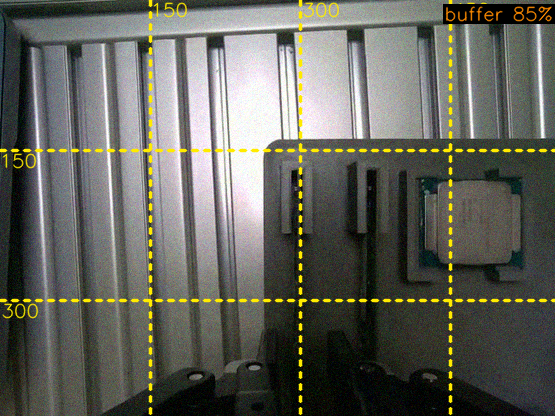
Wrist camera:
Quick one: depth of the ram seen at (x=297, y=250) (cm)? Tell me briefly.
It's 17.9 cm away.
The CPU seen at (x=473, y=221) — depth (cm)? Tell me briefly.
About 17.0 cm from the camera.
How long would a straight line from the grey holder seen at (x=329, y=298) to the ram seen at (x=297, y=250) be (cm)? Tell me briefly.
I get 3.2 cm.
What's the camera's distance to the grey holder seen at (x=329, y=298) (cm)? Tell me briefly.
Its depth is about 18.3 cm.
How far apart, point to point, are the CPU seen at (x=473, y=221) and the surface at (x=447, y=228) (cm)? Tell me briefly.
It comes to 1.4 cm.
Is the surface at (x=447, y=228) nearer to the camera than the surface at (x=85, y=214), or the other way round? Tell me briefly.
The closer one is the surface at (x=447, y=228).
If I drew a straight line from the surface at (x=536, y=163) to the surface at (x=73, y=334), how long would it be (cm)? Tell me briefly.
Approximately 27.7 cm.
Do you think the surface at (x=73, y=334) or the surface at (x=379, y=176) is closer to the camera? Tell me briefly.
the surface at (x=379, y=176)
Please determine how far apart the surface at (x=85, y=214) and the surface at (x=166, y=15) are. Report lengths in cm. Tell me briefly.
Straight line: 12.5 cm.
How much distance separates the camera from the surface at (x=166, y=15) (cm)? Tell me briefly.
It's about 19.5 cm away.
